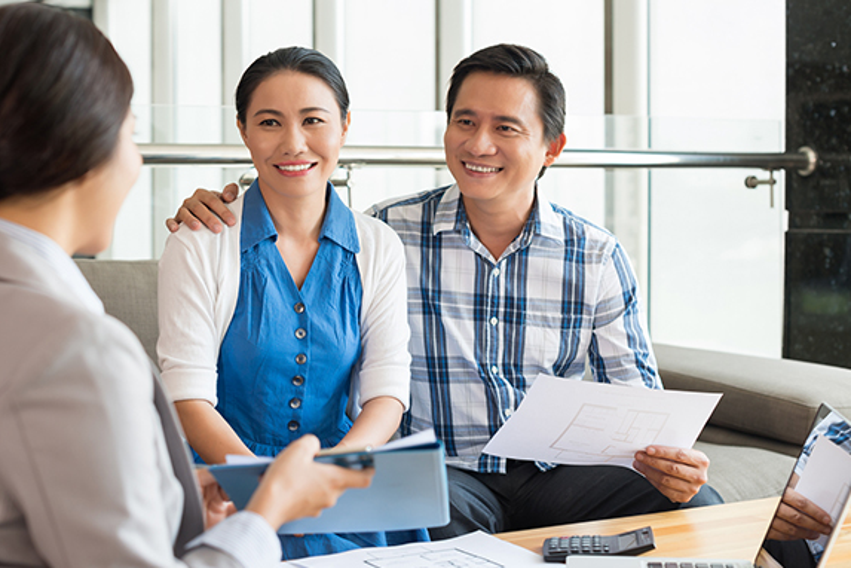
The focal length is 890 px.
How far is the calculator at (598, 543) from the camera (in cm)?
121.3
